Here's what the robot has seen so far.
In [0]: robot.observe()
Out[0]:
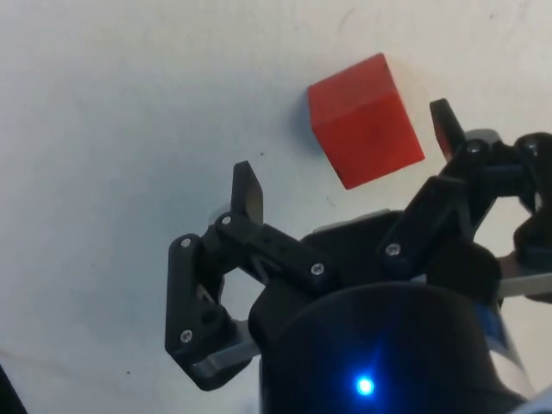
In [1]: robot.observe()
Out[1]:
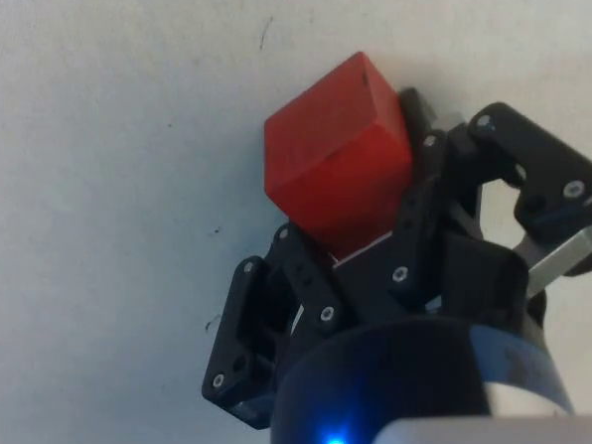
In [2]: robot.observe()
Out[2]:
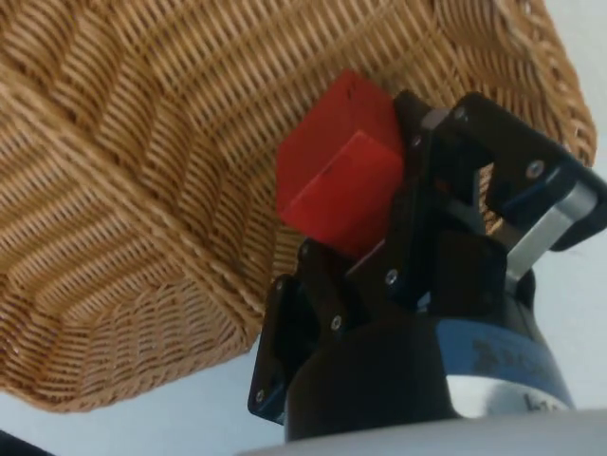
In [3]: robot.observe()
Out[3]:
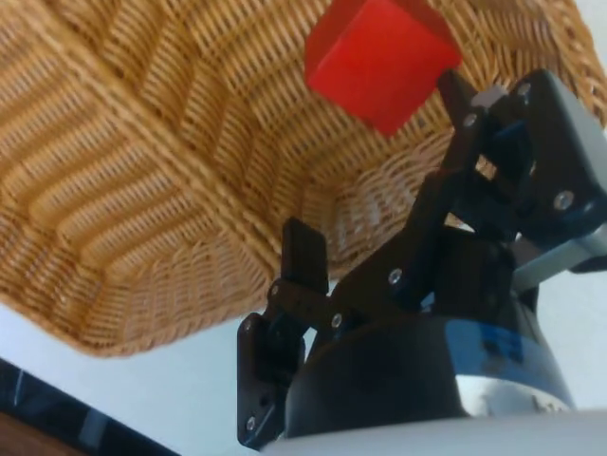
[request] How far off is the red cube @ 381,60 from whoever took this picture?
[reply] The red cube @ 381,60 sits about 23.6 centimeters away.
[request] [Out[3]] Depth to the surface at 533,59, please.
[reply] About 28.3 centimeters.
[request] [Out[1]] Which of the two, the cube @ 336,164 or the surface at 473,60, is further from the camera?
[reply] The more distant is the surface at 473,60.
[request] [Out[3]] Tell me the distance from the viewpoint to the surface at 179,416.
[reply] The depth is 64.0 centimeters.
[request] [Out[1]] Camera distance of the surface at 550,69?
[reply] Maybe 23.9 centimeters.
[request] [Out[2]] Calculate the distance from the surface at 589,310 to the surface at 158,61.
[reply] Roughly 34.7 centimeters in a straight line.
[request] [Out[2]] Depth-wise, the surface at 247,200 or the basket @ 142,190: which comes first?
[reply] The basket @ 142,190 is closer.
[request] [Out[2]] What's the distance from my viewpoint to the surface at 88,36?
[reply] Roughly 25.4 centimeters.
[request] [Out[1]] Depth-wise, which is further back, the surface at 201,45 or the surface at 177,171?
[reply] Probably the surface at 177,171.
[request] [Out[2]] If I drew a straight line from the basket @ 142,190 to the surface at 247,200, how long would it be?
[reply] I'd say 7.3 centimeters.
